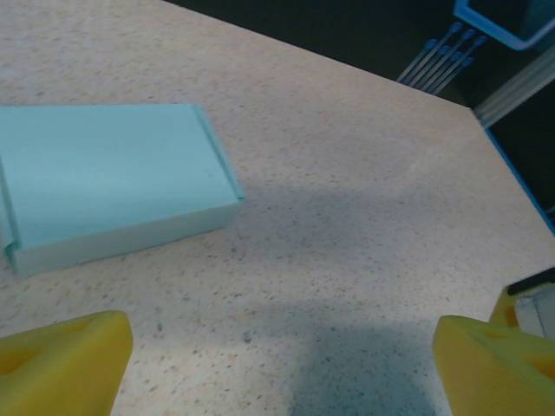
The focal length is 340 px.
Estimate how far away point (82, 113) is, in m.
0.237
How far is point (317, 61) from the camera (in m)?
0.538
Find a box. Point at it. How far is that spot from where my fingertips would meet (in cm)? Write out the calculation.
Where the fingertips would meet: at (282, 331), depth ~ 9.3 cm
Box: at (102, 181), depth ~ 21.9 cm
Forward = object depth - fingertip depth = 21.9 - 9.3 = 12.6 cm
Right of the fingertips ~ -11.5 cm
Down from the fingertips ~ -5.1 cm
Straight-line distance = sqrt(forward**2 + right**2 + down**2) = sqrt(12.6**2 + (-11.5)**2 + (-5.1)**2) = 17.8 cm
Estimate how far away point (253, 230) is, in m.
0.307
